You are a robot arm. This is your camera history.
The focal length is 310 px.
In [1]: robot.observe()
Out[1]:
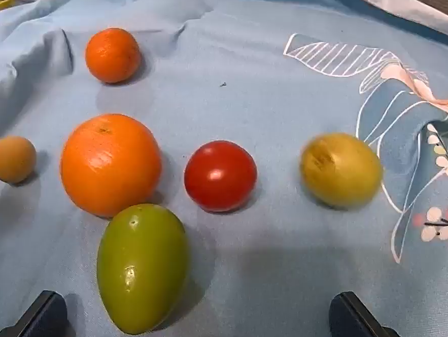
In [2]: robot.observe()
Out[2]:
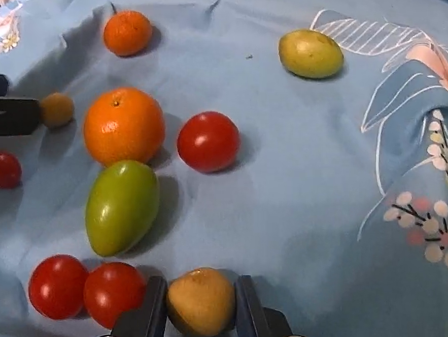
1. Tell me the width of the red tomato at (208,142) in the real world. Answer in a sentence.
The span of the red tomato at (208,142) from edge to edge is 1.2 in.
